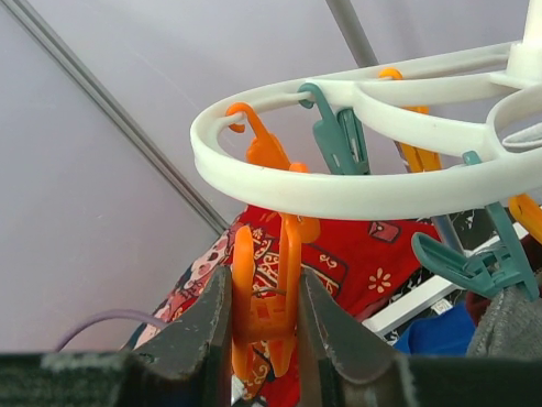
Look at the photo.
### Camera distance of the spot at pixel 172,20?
Roughly 27.9 inches.

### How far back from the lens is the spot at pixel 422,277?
About 27.3 inches.

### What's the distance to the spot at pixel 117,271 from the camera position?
37.2 inches, roughly.

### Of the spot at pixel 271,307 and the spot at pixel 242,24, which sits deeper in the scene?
the spot at pixel 242,24

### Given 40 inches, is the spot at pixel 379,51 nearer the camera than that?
yep

